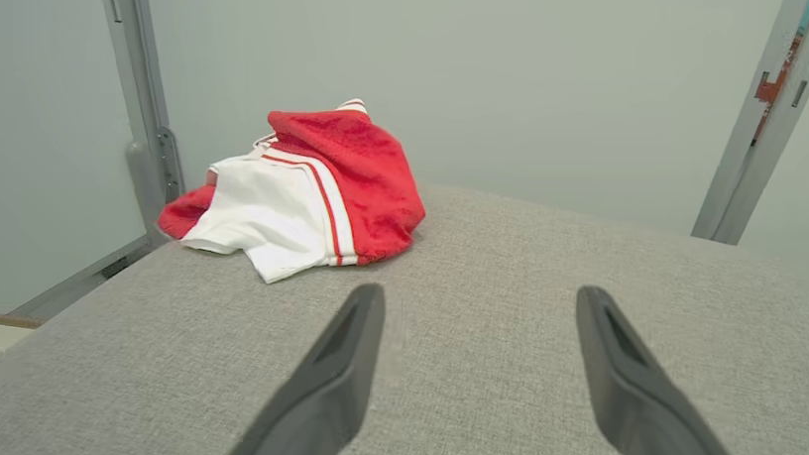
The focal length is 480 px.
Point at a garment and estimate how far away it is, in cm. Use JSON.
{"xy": [308, 203], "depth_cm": 36.4}
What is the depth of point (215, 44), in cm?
81.2
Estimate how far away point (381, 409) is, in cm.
24.3
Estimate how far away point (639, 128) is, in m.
0.713
